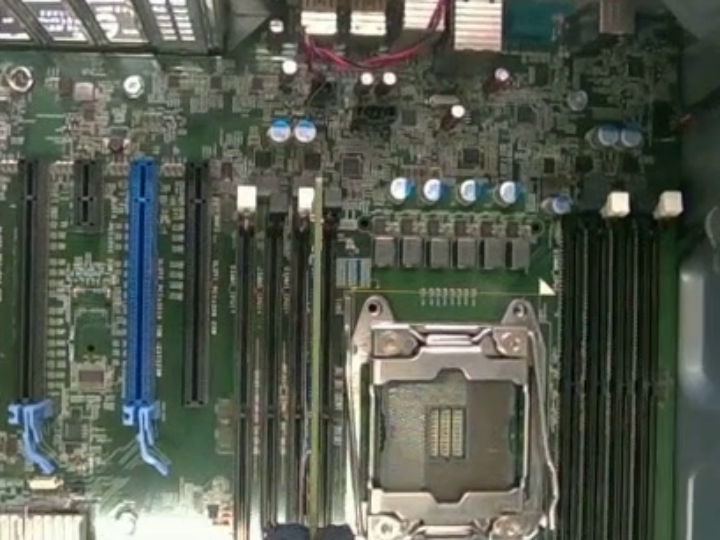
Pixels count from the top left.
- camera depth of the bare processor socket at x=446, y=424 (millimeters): 267
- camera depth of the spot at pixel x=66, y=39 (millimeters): 244
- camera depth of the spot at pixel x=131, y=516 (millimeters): 251
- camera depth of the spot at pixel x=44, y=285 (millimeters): 248
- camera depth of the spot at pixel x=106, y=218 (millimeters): 253
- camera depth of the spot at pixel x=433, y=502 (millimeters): 264
